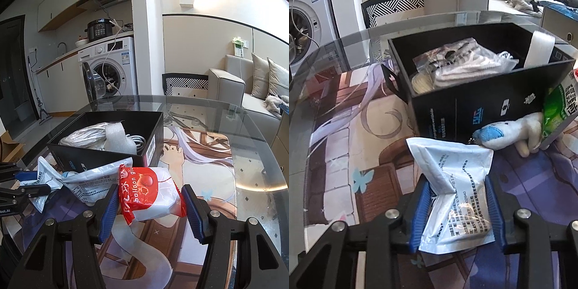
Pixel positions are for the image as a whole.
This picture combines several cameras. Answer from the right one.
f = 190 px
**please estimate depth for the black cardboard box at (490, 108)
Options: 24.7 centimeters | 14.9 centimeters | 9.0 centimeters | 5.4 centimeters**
14.9 centimeters

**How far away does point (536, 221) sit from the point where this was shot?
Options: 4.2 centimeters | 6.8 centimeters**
6.8 centimeters

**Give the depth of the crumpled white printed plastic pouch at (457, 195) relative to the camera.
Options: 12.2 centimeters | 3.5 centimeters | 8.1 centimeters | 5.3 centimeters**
12.2 centimeters

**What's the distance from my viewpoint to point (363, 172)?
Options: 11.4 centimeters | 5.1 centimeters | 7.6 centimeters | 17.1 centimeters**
17.1 centimeters

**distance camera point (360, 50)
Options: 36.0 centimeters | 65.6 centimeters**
36.0 centimeters

